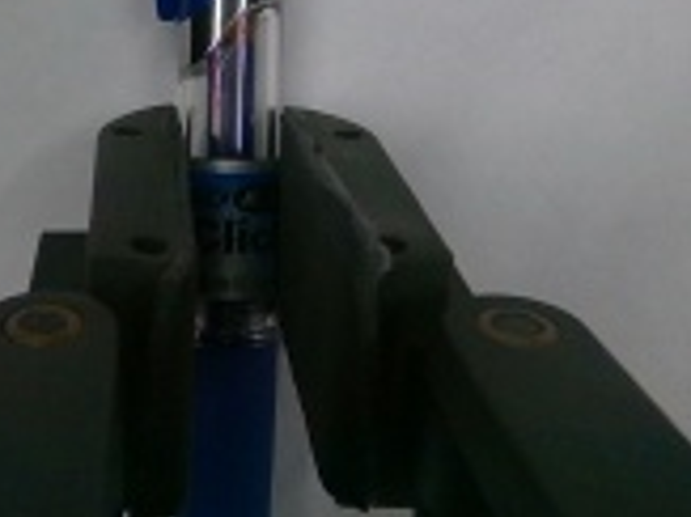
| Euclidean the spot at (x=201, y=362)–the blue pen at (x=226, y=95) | 2.7 cm |
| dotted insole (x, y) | not in frame |
